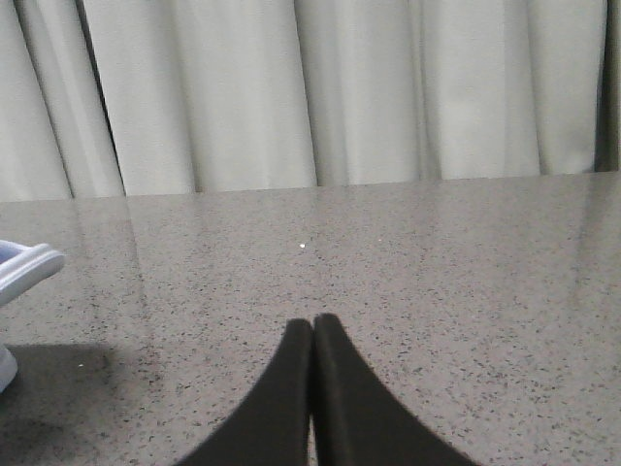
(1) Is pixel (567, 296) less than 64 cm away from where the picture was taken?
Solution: Yes.
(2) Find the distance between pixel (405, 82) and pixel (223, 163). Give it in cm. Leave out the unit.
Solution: 25.9
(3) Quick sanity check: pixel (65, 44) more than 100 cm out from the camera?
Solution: No.
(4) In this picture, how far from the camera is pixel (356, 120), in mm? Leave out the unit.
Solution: 607
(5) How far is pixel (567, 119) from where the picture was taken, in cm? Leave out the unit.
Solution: 58.6
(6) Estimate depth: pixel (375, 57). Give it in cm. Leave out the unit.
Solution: 57.7
